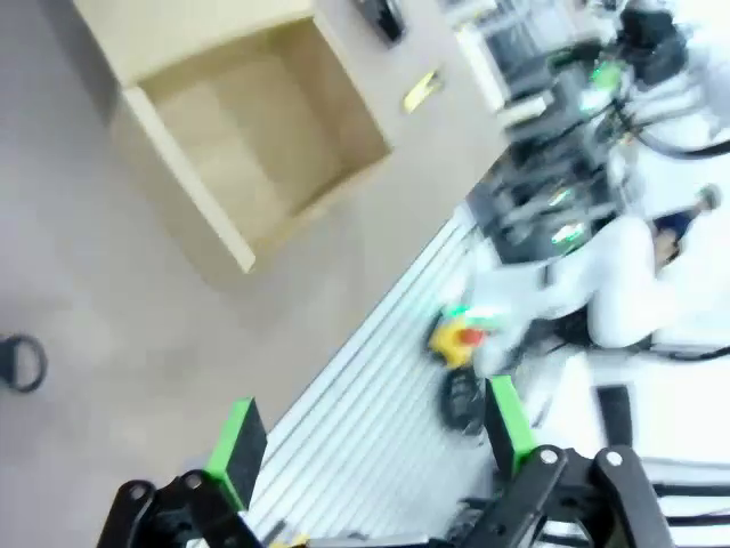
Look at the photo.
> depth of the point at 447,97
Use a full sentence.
As far as I can tell, the point at 447,97 is 0.699 m from the camera.
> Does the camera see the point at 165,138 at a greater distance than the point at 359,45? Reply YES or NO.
NO
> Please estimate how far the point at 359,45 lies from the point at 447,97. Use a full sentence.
The 3D distance between the point at 359,45 and the point at 447,97 comes to 0.218 m.
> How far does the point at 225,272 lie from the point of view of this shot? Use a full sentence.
The point at 225,272 appears at a camera distance of 0.344 m.
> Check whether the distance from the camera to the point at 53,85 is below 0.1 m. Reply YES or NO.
NO
